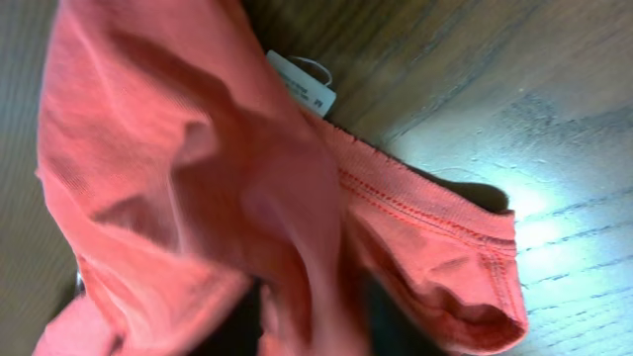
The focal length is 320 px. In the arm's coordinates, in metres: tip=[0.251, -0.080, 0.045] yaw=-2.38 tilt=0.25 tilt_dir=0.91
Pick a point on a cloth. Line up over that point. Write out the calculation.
Cloth: pixel (212, 191)
Going straight down, the gripper lands at: (326, 253)
Error right in the image ≈ -0.039 m
Error up in the image ≈ 0.020 m
Image right, in the arm's axes = (cos(yaw), sin(yaw)) = (cos(-2.38), sin(-2.38)) = (-0.724, -0.690)
Image up, in the arm's axes = (-sin(yaw), cos(yaw)) = (0.690, -0.724)
Move = error right × image right + error up × image up = -0.039 × (-0.724, -0.690) + 0.020 × (0.690, -0.724) = (0.042, 0.012) m
Goal = tip + move = (0.251, -0.080) + (0.042, 0.012) = (0.293, -0.068) m
Distance to move = √(0.042² + 0.012²) = 0.044 m
Already lined up (within 0.02 m)? 0.044 ≥ 0.02, so no
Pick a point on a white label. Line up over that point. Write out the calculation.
White label: pixel (313, 94)
Going straight down, the gripper lands at: (326, 253)
Error right in the image ≈ -0.015 m
Error up in the image ≈ 0.046 m
Image right, in the arm's axes = (cos(yaw), sin(yaw)) = (cos(-2.38), sin(-2.38)) = (-0.724, -0.690)
Image up, in the arm's axes = (-sin(yaw), cos(yaw)) = (0.690, -0.724)
Move = error right × image right + error up × image up = -0.015 × (-0.724, -0.690) + 0.046 × (0.690, -0.724) = (0.043, -0.023) m
Goal = tip + move = (0.251, -0.080) + (0.043, -0.023) = (0.294, -0.103) m
Distance to move = √(0.043² + (-0.023)²) = 0.049 m
Already lined up (within 0.02 m)? 0.049 ≥ 0.02, so no
